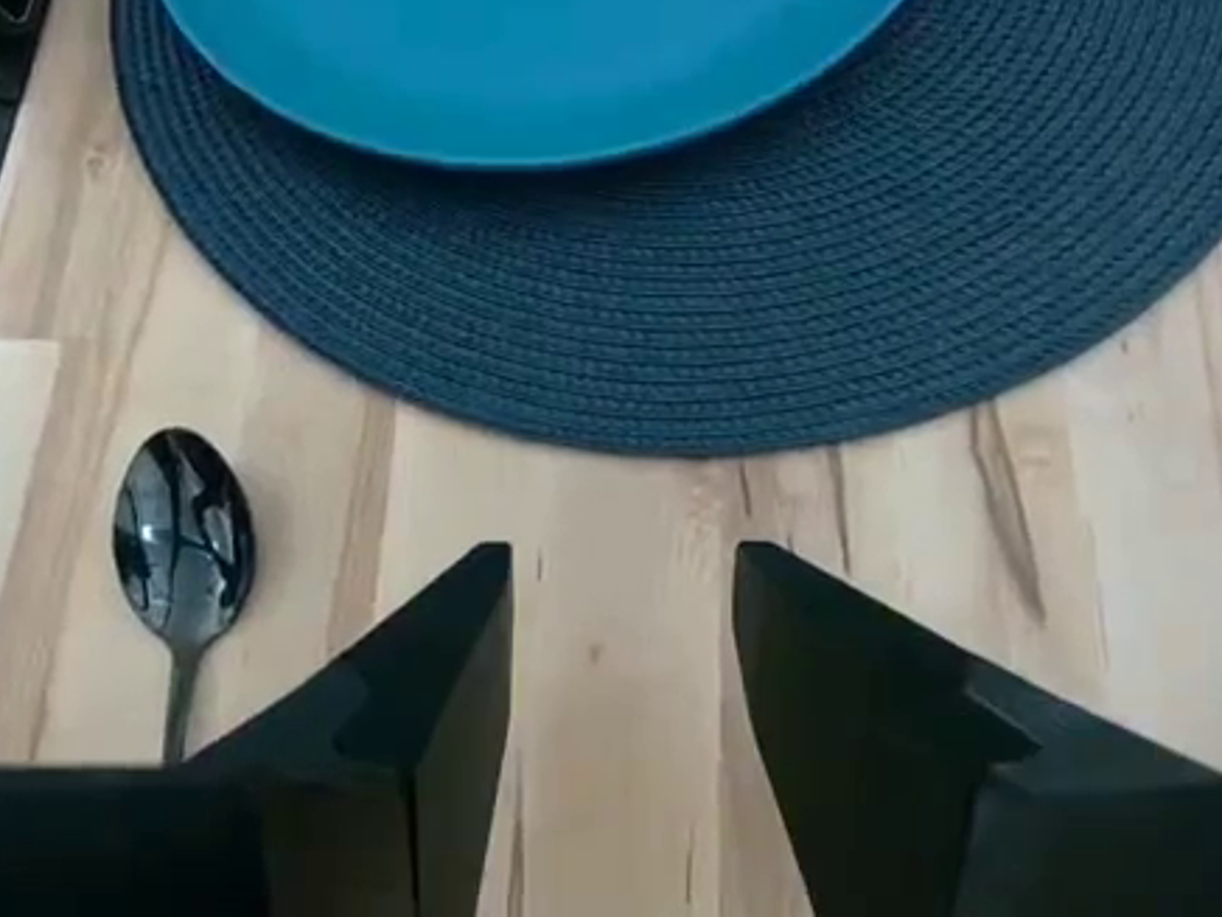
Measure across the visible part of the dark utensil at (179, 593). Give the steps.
Physical size ≈ 3.0 cm
Edges: (131, 605), (251, 576)
Apparent size = sqrt((251 - 131)^2 + (605 - 576)^2) = 123 px
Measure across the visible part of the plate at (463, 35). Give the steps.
Physical size ≈ 19.8 cm
Edges: (189, 37), (864, 37)
Apparent size = 864 - 189 = 675 px
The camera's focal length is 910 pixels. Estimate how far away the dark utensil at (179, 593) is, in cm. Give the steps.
Depth = focal length * physical size / apparent size = 910 * 3.0 / 123 = 22.2 cm
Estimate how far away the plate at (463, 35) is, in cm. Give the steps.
Depth = focal length * physical size / apparent size = 910 * 19.8 / 675 = 26.7 cm
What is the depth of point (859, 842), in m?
0.075
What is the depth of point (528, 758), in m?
0.219
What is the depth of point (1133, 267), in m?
0.241
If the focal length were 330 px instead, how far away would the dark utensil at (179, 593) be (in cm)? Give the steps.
Depth = focal length * physical size / apparent size = 330 * 3.0 / 123 = 8.0 cm
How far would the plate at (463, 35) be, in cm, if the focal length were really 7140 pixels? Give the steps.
Depth = focal length * physical size / apparent size = 7140 * 19.8 / 675 = 209.4 cm
